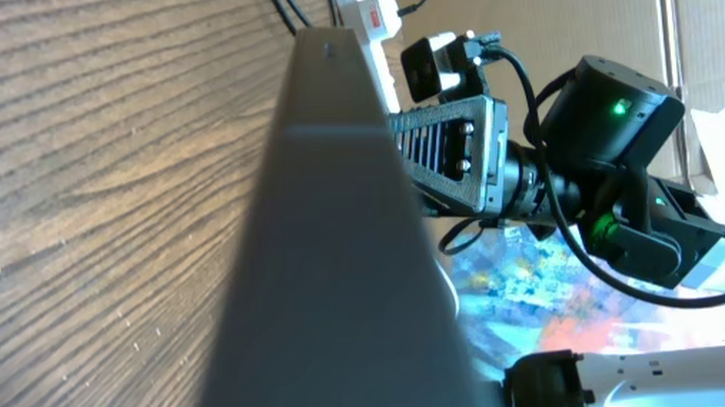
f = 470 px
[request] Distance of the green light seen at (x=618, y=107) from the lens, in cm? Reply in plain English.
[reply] The green light seen at (x=618, y=107) appears at a camera distance of 30.2 centimeters.
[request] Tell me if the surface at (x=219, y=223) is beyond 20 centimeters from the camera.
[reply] Yes.
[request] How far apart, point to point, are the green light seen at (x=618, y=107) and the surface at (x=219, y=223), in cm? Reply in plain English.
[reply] The direct distance between the green light seen at (x=618, y=107) and the surface at (x=219, y=223) works out to 25.5 centimeters.
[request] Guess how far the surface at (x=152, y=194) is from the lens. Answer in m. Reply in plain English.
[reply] The depth of the surface at (x=152, y=194) is 0.202 meters.
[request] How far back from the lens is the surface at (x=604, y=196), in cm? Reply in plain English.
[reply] From where the picture was taken, the surface at (x=604, y=196) is about 34.0 centimeters away.
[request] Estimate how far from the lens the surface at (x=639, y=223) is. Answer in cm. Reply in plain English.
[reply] The camera is separated from the surface at (x=639, y=223) by 32.8 centimeters.
